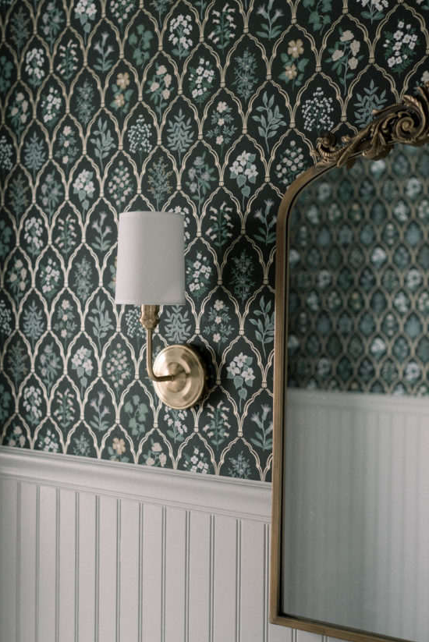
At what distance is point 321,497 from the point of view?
167cm

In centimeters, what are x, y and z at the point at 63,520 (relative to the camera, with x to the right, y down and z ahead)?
(-42, 55, 213)

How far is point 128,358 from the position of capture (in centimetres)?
200

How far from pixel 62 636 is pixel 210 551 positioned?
58 cm

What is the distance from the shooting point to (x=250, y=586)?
71.0 inches

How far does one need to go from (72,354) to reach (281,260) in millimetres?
716

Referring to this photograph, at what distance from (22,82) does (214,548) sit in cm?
140

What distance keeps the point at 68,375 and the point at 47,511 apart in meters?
0.39

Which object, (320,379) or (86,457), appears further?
(86,457)

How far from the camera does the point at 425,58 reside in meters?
1.56

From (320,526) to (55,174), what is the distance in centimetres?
119

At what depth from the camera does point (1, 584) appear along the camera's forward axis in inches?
89.1

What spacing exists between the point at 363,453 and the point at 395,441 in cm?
8

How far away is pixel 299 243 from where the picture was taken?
1.68 metres

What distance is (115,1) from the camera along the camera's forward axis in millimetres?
2014

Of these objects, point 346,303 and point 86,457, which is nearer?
point 346,303

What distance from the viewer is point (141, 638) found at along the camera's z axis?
6.52 feet

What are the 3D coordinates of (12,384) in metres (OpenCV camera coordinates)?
(-0.59, 0.18, 2.23)

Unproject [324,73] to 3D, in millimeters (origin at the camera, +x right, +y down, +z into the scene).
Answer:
(245, -553, 1686)

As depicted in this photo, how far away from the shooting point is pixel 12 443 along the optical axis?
87.9 inches
